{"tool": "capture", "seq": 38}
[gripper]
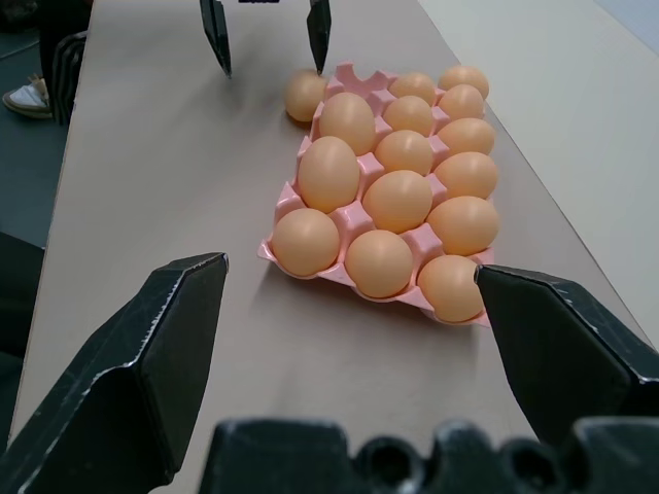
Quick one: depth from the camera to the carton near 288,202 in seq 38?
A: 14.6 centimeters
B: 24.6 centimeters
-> B
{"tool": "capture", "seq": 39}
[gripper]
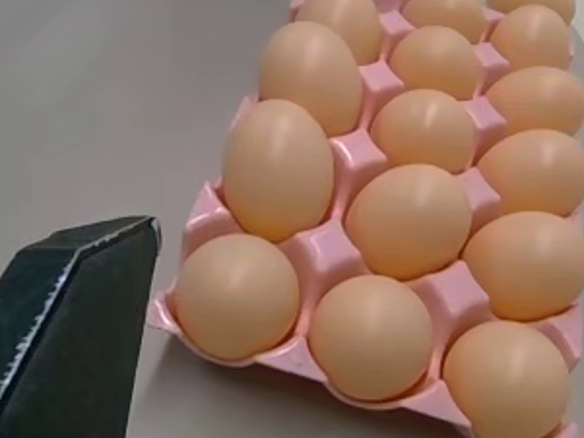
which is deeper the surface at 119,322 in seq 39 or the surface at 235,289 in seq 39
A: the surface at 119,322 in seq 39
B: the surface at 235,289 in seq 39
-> B
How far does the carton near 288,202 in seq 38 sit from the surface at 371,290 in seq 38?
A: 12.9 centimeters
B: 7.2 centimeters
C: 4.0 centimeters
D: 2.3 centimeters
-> B
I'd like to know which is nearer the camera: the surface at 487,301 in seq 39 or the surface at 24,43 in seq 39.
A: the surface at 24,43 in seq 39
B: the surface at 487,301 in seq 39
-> B
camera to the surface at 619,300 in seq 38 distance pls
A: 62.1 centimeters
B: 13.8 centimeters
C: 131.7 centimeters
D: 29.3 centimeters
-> D
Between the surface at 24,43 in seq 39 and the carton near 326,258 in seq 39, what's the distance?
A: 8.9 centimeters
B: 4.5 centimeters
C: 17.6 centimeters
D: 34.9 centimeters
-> C
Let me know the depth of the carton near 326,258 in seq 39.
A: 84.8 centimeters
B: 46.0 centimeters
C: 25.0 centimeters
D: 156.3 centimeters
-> C
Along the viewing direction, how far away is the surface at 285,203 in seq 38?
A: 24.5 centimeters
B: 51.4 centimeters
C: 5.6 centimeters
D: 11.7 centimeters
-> A
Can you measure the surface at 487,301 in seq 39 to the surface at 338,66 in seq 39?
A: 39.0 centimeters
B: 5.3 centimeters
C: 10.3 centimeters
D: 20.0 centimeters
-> C
